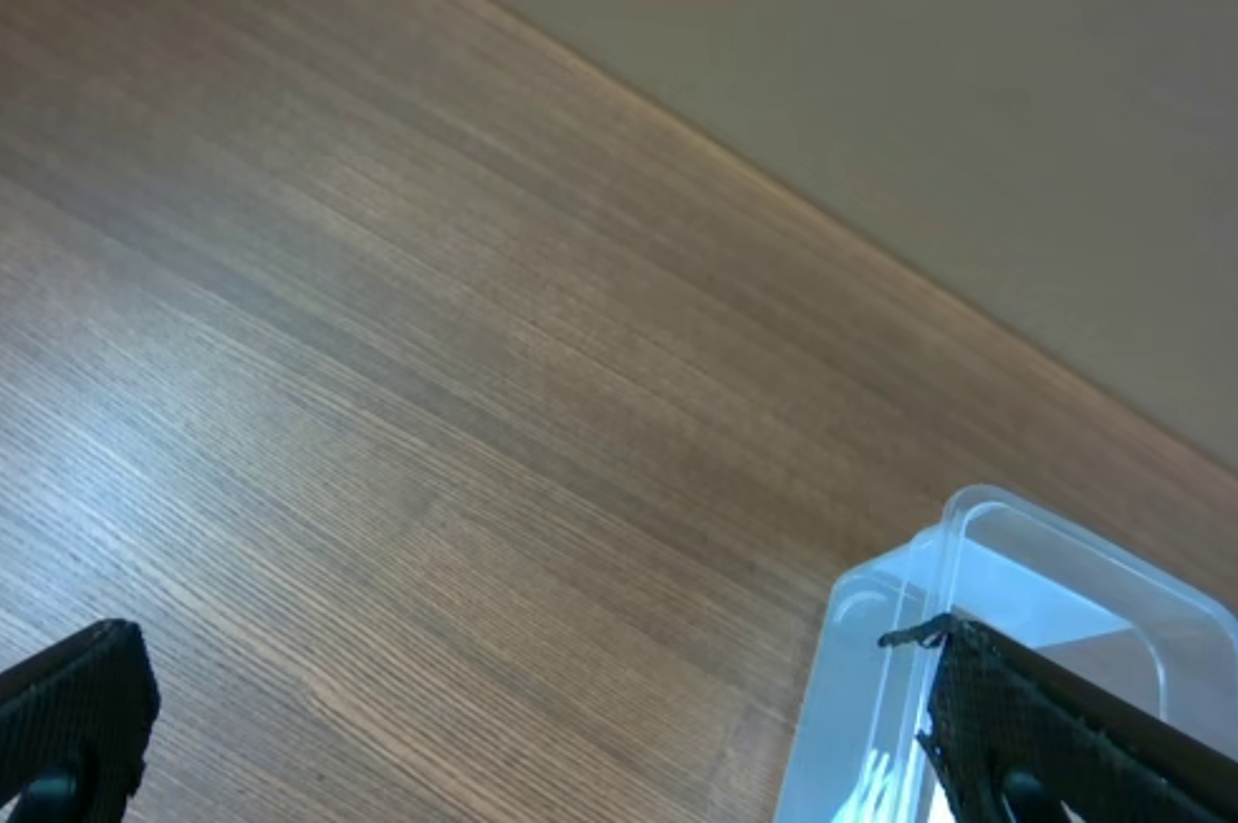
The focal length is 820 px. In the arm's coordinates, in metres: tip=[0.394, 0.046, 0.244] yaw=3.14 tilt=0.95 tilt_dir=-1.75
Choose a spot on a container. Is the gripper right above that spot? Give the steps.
Container: pixel (1004, 566)
Going straight down, the gripper lands at: (384, 748)
Gap right in the image ~ 0.248 m
Gap up in the image ~ 0.070 m
Image right, in the arm's axes = (cos(yaw), sin(yaw)) = (cos(3.14), sin(3.14)) = (-1.000, 0.002)
Image up, in the arm's axes = (-sin(yaw), cos(yaw)) = (-0.002, -1.000)
Move = gap right * image right + gap up * image up = 0.248 * (-1.000, 0.002) + 0.070 * (-0.002, -1.000) = (-0.248, -0.070) m
Target = tip + move = (0.394, 0.046) + (-0.248, -0.070) = (0.146, -0.024) m
Length of the move = sqrt((-0.248)**2 + (-0.070)**2) = 0.258 m
Lined up (within 0.02 m)? 0.258 >= 0.02, so no
